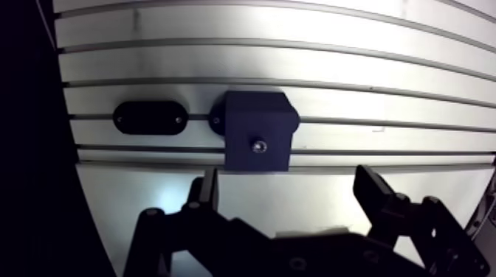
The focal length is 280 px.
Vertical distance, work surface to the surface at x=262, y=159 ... 3 inches
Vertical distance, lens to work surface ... 14 inches
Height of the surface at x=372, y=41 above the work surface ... 0 inches
